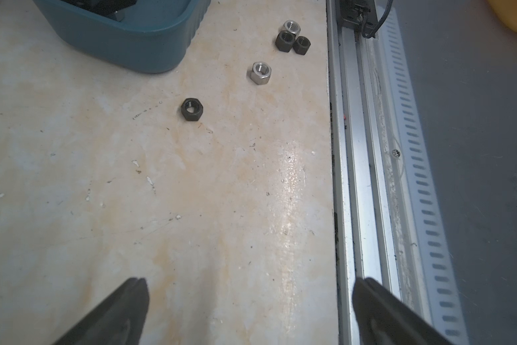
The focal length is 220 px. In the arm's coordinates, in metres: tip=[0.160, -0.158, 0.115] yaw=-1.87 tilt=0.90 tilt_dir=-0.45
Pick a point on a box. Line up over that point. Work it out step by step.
Box: pixel (138, 39)
Where the gripper would land: (221, 273)
Offset right in the image ≈ -0.088 m
Offset up in the image ≈ 0.186 m
Image right, in the arm's axes = (cos(yaw), sin(yaw)) = (cos(-1.87), sin(-1.87)) = (-0.295, -0.956)
Image up, in the arm's axes = (-sin(yaw), cos(yaw)) = (0.956, -0.295)
Move = offset right × image right + offset up × image up = -0.088 × (-0.295, -0.956) + 0.186 × (0.956, -0.295) = (0.204, 0.029) m
New position = tip + move = (0.160, -0.158) + (0.204, 0.029) = (0.364, -0.129) m
Length of the move = √(0.204² + 0.029²) = 0.206 m
Lined up already (within 0.02 m)? 0.206 ≥ 0.02, so no
